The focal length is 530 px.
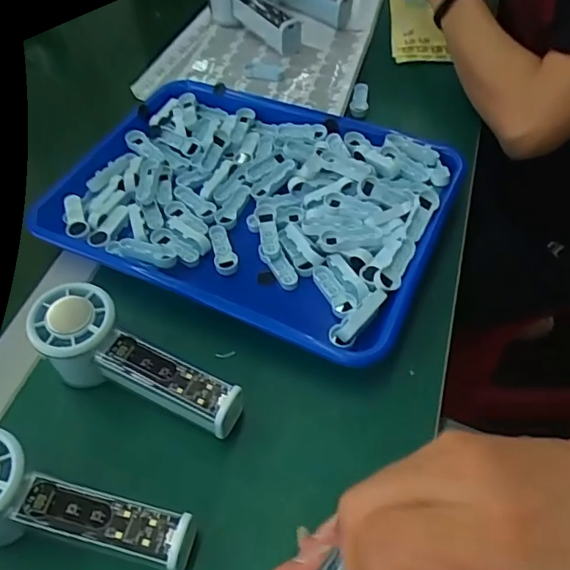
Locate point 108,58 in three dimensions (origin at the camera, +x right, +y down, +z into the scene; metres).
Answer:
(-0.268, -0.344, 0.813)

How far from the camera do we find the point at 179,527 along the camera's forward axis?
0.30 m

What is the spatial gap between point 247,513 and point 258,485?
0.75 inches

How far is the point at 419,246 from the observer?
1.414 feet

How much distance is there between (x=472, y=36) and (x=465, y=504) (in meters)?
0.45

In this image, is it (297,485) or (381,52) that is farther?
(381,52)

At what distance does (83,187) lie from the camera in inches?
18.64

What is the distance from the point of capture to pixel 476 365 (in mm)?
966

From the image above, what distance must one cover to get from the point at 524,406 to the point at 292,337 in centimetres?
81.9

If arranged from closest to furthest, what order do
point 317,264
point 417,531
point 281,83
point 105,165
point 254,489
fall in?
point 417,531
point 254,489
point 317,264
point 105,165
point 281,83

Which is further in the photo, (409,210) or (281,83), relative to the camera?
(281,83)

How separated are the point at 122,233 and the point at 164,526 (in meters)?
0.25

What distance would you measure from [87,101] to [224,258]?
56.8cm

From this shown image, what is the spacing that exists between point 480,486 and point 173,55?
58.9cm

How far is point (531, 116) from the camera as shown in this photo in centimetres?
49.3

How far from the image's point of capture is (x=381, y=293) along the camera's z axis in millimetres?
409

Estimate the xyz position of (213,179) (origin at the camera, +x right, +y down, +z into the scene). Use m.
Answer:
(-0.065, -0.096, 0.488)

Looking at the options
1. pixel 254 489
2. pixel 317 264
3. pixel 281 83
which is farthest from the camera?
pixel 281 83

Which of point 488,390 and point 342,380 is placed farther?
point 488,390

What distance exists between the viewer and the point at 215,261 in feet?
1.46

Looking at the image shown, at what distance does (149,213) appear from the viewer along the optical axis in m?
0.47

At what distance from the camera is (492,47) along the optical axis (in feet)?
1.57

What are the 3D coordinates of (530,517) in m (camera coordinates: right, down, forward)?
(0.069, 0.065, 0.151)
